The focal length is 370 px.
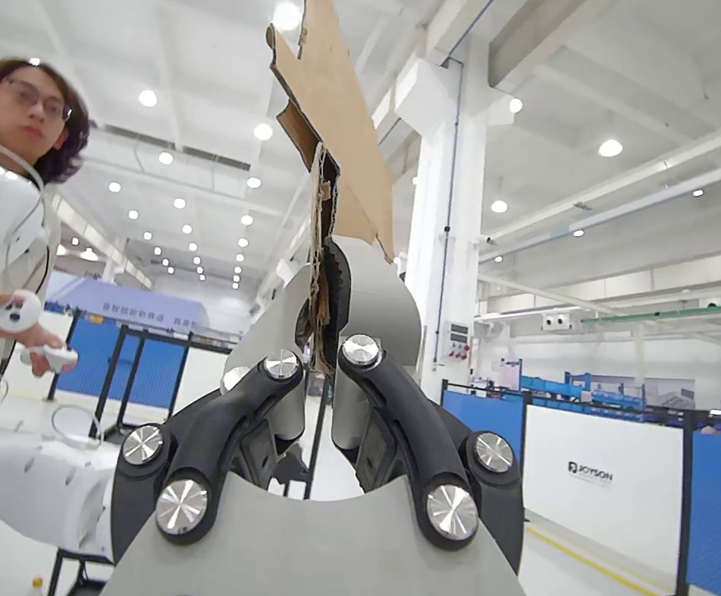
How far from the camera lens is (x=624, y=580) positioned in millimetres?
2540

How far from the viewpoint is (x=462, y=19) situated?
10.003 feet

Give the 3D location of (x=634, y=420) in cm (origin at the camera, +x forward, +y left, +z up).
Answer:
(288.2, -204.4, -92.8)

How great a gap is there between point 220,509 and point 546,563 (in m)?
3.389

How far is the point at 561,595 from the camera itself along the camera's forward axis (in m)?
2.266

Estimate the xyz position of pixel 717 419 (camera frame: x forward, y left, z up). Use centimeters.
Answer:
(247.3, -235.1, -81.2)

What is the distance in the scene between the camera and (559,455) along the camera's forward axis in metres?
3.309

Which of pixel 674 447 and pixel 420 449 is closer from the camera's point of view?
pixel 420 449

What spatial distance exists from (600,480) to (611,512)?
0.222 meters

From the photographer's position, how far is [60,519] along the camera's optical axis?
1.297 feet

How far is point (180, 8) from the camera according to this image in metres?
3.151

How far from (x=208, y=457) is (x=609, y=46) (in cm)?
438.5

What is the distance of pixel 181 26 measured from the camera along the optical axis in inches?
130.09

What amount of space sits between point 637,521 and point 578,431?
0.707 metres

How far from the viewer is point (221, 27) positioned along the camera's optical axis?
130.99 inches

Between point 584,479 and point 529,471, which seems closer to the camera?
point 584,479

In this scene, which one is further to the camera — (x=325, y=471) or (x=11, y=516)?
(x=325, y=471)
